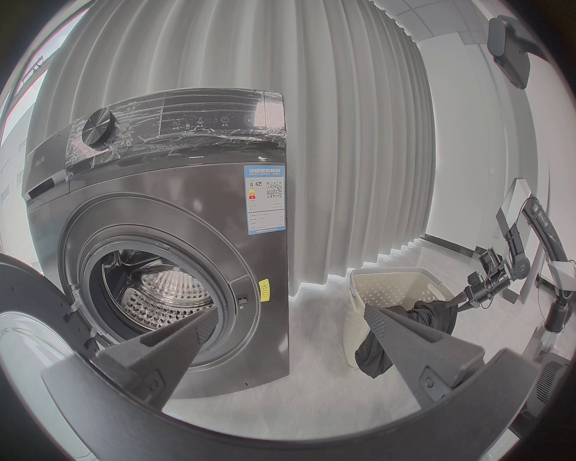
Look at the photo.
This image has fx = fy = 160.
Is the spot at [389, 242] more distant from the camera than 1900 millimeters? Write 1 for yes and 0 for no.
0
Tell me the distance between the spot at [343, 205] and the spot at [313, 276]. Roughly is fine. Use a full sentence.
The distance of the spot at [343, 205] from the spot at [313, 276] is about 495 millimeters.
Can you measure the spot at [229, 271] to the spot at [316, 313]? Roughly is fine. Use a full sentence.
The spot at [229, 271] and the spot at [316, 313] sit about 705 millimeters from each other.
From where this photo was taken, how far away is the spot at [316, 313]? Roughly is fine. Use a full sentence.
The distance between the lens and the spot at [316, 313] is 790 millimeters.
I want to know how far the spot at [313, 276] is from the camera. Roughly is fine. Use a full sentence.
Along the camera's viewing axis, the spot at [313, 276] is 998 millimeters out.
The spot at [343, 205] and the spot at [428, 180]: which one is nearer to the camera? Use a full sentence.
Of the spot at [343, 205] and the spot at [428, 180], the camera is closer to the spot at [343, 205].
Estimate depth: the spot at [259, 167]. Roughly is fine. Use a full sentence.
The spot at [259, 167] has a depth from the camera of 225 millimeters.
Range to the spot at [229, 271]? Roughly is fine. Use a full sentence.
The range from the camera to the spot at [229, 271] is 262 millimeters.
